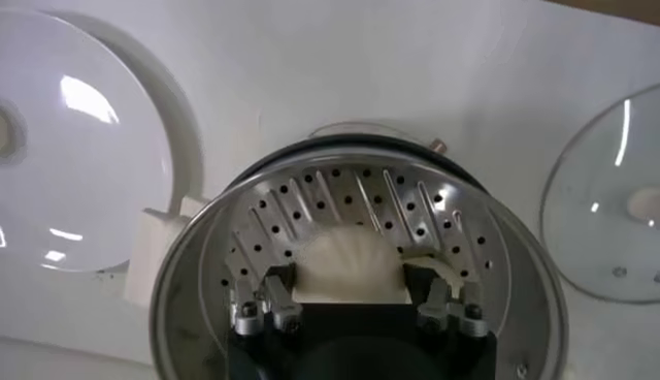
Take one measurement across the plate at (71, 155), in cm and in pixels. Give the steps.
Physical span ≈ 31.1 cm
Edges: (86, 34), (86, 271)
Span in the image = 271 - 34 = 237 px
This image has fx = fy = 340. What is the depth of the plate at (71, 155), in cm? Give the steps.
Depth = focal length × physical span / span in the image = 340 × 31.1 / 237 = 44.6 cm
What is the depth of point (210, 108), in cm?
40.7
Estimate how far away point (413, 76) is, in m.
0.39
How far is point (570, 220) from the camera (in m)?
0.42
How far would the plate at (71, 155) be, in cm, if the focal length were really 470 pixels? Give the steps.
Depth = focal length × physical span / span in the image = 470 × 31.1 / 237 = 61.7 cm
